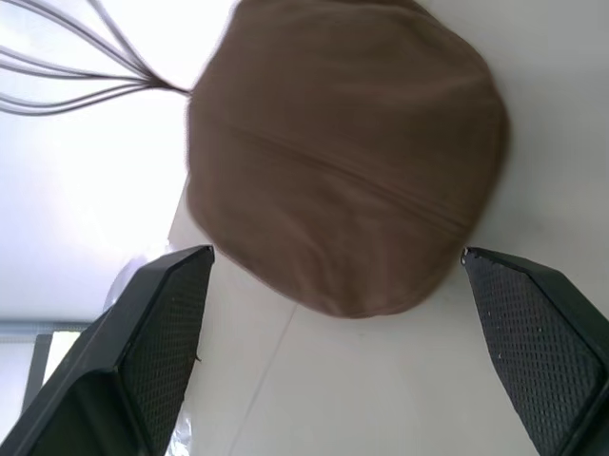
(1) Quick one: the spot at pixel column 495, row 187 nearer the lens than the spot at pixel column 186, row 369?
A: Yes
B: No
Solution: B: No
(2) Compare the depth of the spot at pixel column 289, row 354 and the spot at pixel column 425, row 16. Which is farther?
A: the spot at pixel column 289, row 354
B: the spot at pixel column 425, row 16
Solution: A: the spot at pixel column 289, row 354
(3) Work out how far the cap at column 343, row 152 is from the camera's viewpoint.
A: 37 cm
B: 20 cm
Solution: B: 20 cm
